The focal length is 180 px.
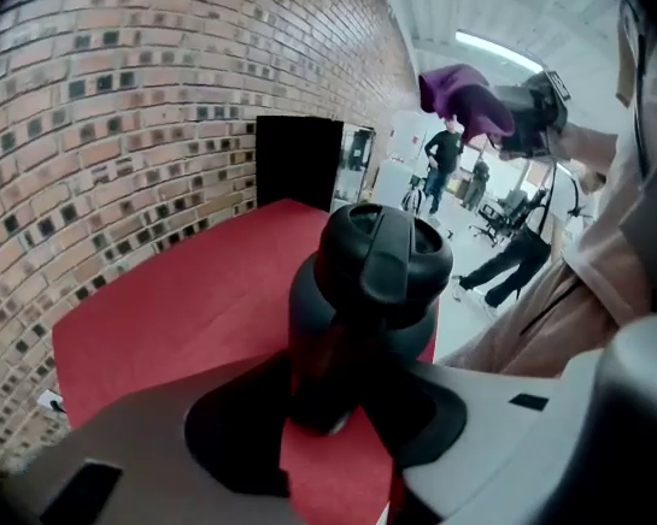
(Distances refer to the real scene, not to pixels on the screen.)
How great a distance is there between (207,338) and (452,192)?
19.223 ft

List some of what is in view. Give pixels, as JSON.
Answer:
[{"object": "kettle", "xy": [371, 281]}]

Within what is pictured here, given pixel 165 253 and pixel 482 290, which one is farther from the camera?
pixel 482 290

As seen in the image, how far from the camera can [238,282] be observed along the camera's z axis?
0.328 metres

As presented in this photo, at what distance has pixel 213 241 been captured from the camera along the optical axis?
0.406 metres

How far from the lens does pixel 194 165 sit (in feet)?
1.651

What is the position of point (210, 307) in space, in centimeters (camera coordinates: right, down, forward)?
(-20.2, 7.9, 27.5)

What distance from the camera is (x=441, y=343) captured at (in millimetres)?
1228

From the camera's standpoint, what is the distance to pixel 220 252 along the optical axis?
15.03 inches

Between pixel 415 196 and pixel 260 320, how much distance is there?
273.1cm

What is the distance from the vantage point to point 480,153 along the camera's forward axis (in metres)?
3.915

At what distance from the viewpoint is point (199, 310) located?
0.266m

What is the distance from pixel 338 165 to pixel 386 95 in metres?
2.128

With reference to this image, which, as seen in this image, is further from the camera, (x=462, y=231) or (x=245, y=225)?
(x=462, y=231)

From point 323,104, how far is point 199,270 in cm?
119.1

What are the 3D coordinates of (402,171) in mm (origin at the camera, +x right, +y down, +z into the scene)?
(626, -767, 1379)

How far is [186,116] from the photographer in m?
0.382

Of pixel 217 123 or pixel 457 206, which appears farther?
pixel 457 206
